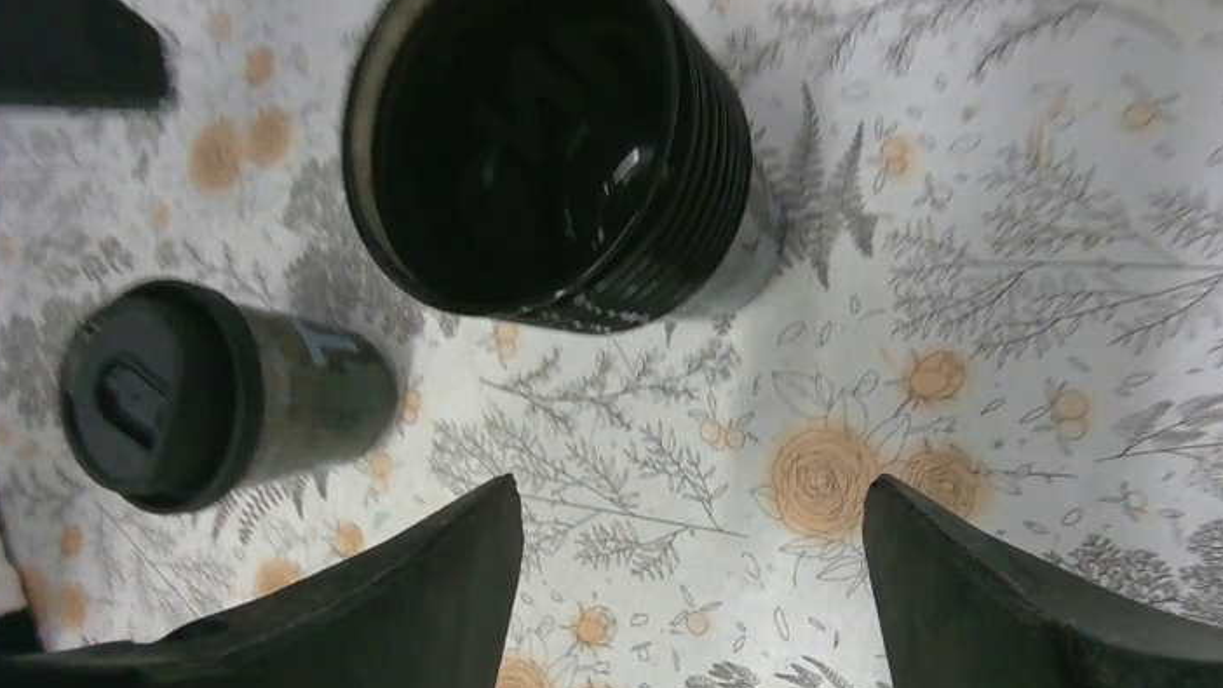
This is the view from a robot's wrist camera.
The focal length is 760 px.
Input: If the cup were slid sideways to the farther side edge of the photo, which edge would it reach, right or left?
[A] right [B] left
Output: [A]
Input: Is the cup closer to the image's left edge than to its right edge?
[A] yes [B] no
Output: [A]
